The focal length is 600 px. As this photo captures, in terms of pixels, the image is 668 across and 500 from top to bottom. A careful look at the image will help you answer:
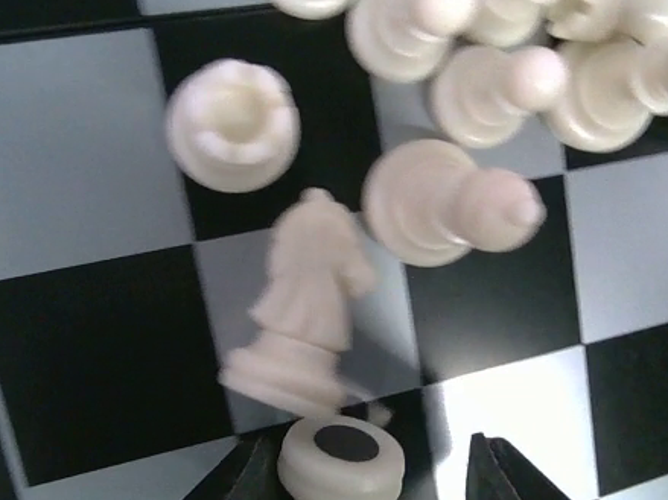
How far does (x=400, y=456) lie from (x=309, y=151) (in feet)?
0.159

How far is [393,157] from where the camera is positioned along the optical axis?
0.091m

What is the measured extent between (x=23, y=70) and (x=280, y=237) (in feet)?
0.138

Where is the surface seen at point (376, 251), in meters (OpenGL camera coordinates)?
(0.007, 0.000, -0.097)

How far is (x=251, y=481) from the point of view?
8.1cm

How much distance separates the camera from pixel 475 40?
9.2 cm

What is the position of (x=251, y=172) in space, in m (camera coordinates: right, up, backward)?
(-0.011, 0.011, -0.085)

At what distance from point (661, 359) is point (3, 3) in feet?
0.404

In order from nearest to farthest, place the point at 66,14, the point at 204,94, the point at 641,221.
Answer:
the point at 204,94 → the point at 66,14 → the point at 641,221

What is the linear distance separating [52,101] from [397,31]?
49mm

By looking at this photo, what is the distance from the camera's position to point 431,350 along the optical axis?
3.96 inches

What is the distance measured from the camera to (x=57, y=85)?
86mm

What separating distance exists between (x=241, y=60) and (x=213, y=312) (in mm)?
38

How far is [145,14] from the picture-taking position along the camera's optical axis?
0.087 m

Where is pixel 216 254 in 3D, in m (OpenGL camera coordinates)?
(-0.018, -0.001, -0.092)

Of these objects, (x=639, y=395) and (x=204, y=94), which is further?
(x=639, y=395)

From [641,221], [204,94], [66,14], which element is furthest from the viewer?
[641,221]

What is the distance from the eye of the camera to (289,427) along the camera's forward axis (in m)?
0.098

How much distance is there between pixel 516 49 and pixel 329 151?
0.116ft

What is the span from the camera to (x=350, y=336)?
98mm

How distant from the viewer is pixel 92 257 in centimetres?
8.9

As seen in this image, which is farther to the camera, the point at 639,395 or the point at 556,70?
the point at 639,395

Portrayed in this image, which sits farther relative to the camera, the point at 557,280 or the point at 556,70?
the point at 557,280
